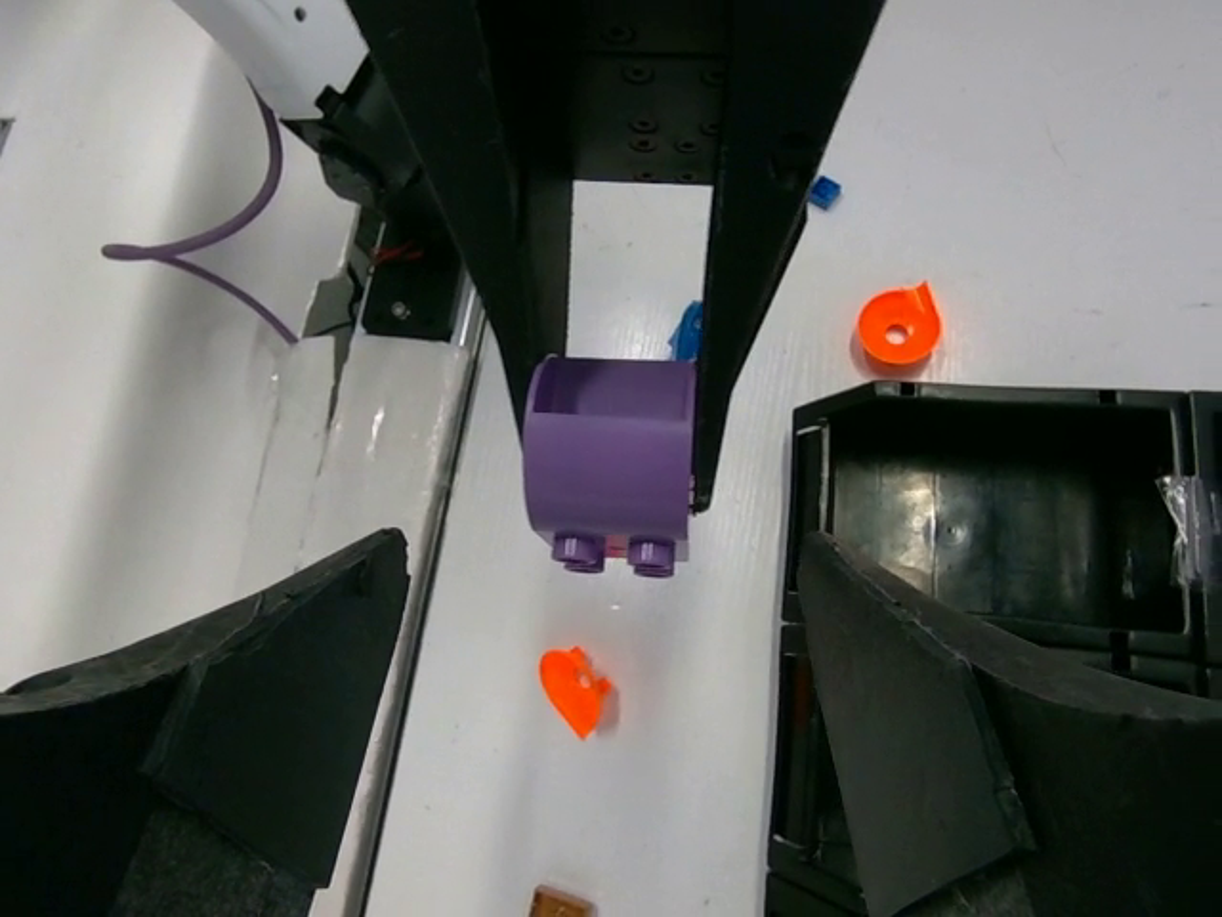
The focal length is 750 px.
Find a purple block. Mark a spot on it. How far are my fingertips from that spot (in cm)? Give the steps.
Where the fingertips would meet: at (598, 548), depth ≈ 14.9 cm
Purple block: at (608, 421), depth ≈ 14.2 cm
Ahead = object depth − fingertip depth = 14.2 − 14.9 = -0.7 cm
Right of the fingertips ≈ 0.2 cm
Down from the fingertips ≈ -2.5 cm
Distance = √(ahead² + right² + down²) = √((-0.7)² + 0.2² + (-2.5)²) = 2.6 cm
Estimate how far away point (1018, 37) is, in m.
0.491
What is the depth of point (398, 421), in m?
0.511
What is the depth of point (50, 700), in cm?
6.9
